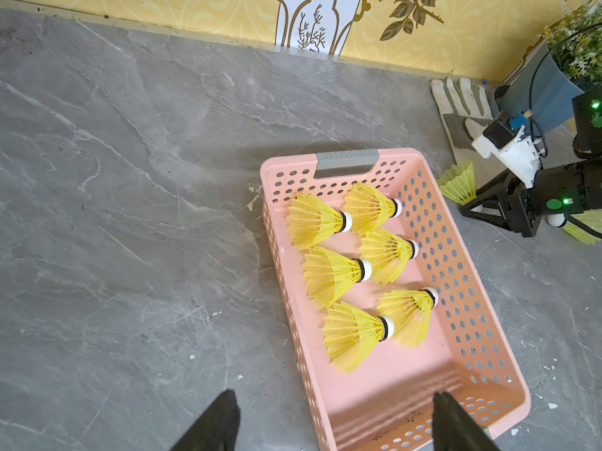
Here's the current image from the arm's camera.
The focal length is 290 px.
The remaining forward travel before the fingers are even with the pink storage box near (369, 405) is 0.15 metres.
Looking down the gripper's axis, the fingertips are behind the shuttlecock near (355, 331) by 0.17 metres.
The shuttlecock near (355, 331) is positioned to the gripper's right.
Relative to my fingers, the pink storage box near (369, 405) is on my right.
